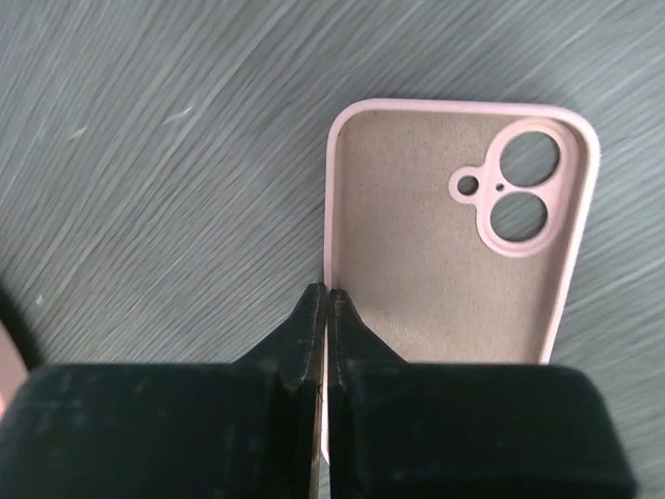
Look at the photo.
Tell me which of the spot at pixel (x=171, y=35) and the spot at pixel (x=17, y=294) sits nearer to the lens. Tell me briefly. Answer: Looks like the spot at pixel (x=171, y=35).
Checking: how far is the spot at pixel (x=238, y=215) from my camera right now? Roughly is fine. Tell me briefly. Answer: The spot at pixel (x=238, y=215) sits about 156 millimeters away.
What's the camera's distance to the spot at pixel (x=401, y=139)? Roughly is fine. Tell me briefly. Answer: The depth is 124 millimeters.
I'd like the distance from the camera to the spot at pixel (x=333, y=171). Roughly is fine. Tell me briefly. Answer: 131 millimeters, roughly.
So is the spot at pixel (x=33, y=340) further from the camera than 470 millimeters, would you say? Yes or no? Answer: No.
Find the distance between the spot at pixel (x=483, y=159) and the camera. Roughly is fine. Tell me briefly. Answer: The depth is 120 millimeters.
